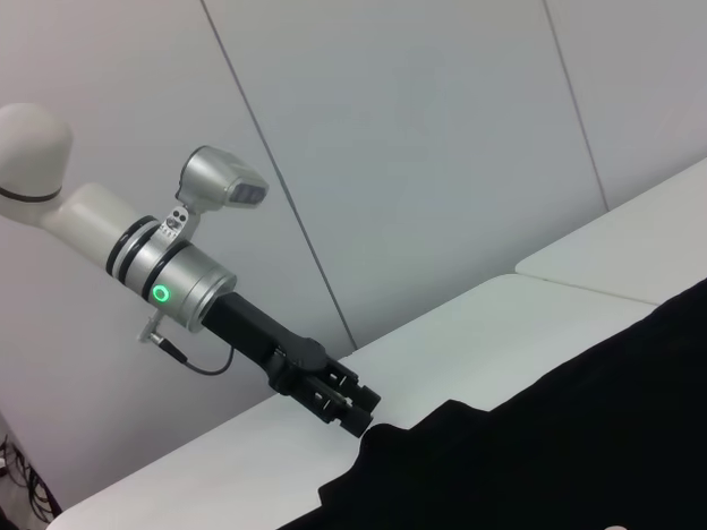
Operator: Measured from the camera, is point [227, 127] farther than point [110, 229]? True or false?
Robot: True
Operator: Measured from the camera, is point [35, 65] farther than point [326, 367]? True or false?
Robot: True
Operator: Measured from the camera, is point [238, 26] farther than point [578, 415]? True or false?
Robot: True
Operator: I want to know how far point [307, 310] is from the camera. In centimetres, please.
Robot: 84.0 cm
